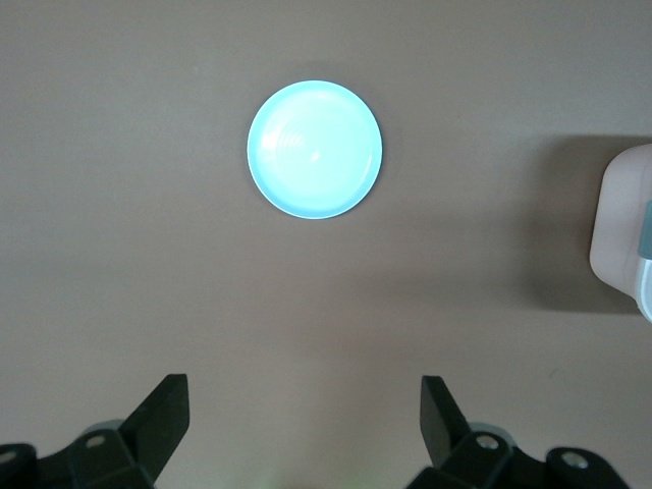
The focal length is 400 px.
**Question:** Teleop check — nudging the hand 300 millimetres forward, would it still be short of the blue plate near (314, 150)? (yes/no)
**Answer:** Yes

